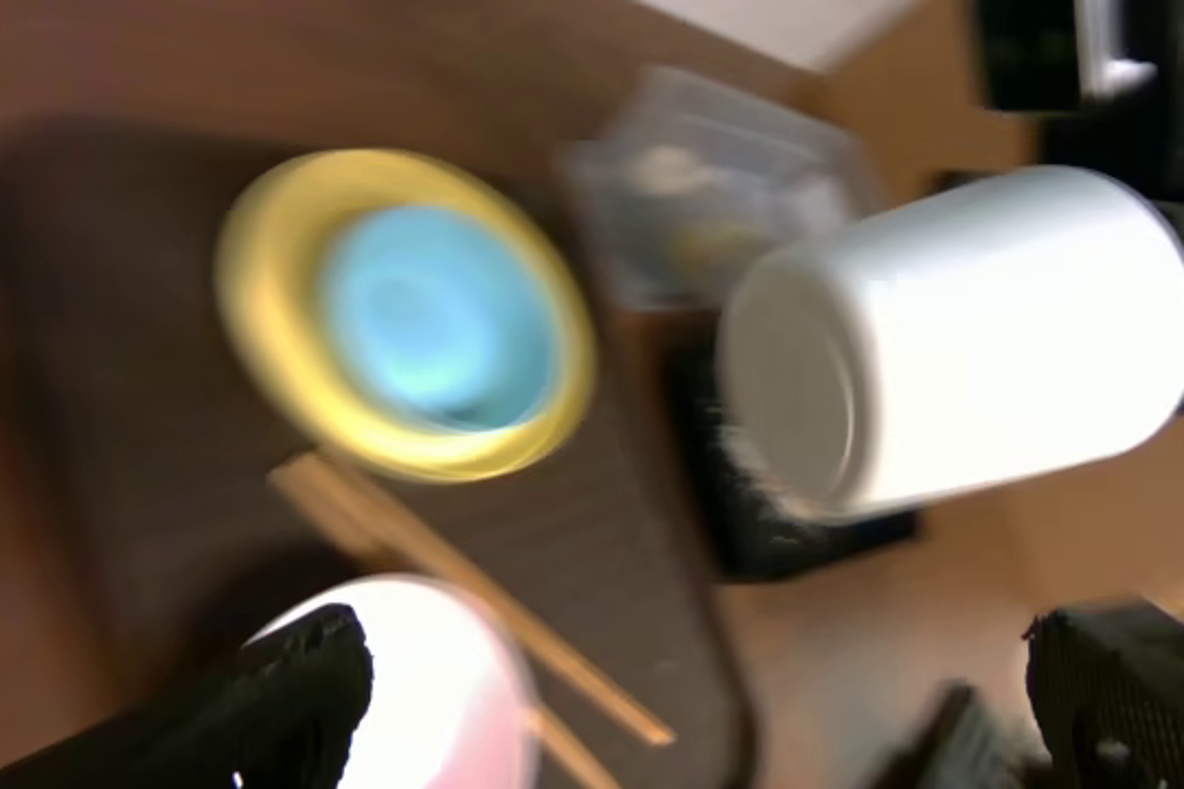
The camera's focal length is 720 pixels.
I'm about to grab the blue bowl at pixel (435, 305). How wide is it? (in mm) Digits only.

112

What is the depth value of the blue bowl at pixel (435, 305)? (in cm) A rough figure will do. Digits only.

37

